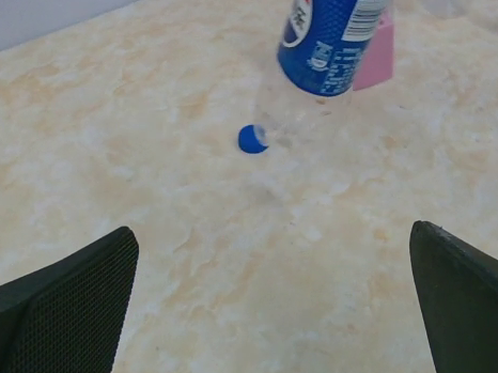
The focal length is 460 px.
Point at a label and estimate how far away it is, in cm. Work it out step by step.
Position in the image: (341, 2)
Opposite edges: (291, 12), (368, 40)
Apparent size = sqrt((368 - 291)**2 + (40 - 12)**2) = 82 px
True size ~ 4.5 cm
Distance = focal length * true size / apparent size = 460 * 4.5 / 82 = 25.2 cm
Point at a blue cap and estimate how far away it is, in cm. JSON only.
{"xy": [246, 145], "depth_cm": 44.6}
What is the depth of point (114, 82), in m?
0.528
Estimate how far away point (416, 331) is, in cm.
32.5
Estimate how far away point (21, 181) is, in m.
0.427
